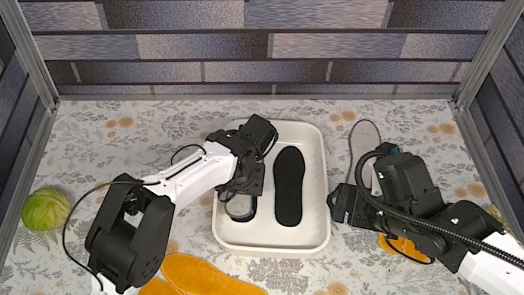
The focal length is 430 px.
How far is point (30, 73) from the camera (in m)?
1.168
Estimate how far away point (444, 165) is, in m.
1.090
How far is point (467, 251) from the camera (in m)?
0.508
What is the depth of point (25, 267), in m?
0.920
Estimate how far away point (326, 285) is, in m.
0.895
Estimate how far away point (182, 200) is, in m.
0.602
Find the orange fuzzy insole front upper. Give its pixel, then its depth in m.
(189, 275), 0.899 m
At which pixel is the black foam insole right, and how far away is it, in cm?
(289, 163), 108.0 cm
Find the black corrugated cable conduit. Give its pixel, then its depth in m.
(413, 228), 0.578 m
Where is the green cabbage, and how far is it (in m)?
(47, 208), 0.917 m
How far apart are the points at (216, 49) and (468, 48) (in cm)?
67.5
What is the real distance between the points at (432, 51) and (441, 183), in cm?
36.0
